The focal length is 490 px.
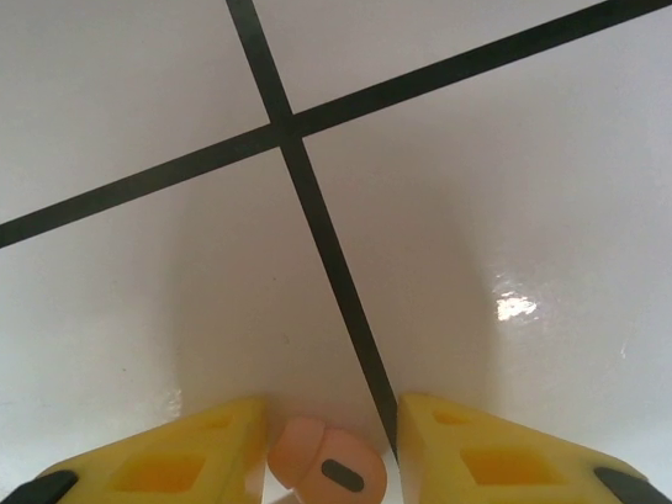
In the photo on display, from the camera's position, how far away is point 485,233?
0.085 meters

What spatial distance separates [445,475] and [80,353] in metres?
0.069

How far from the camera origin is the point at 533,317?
0.292 feet

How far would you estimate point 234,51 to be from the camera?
76 millimetres

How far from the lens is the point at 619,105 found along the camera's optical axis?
79 mm

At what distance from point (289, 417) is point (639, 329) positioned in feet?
0.219

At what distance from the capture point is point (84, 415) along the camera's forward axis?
0.313ft

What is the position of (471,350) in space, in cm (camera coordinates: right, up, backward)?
(2.5, -1.8, -9.1)

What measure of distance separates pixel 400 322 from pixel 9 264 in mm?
72

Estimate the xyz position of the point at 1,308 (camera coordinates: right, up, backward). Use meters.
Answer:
(-0.063, -0.011, -0.089)

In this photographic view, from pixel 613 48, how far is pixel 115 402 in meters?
0.108

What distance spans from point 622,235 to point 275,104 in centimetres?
6.3

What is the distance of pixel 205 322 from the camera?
0.089 m

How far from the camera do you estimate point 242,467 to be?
0.073m

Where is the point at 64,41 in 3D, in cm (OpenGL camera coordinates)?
(-4.4, 3.4, -7.6)

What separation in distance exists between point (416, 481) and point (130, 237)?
0.063 m

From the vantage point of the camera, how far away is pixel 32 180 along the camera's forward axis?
0.270ft

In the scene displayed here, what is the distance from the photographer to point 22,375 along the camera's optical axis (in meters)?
0.093
